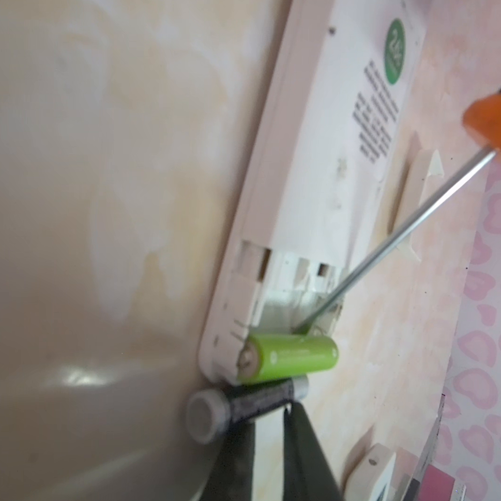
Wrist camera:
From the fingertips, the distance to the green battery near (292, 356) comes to 2.8 cm.
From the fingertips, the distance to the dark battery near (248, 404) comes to 2.2 cm.
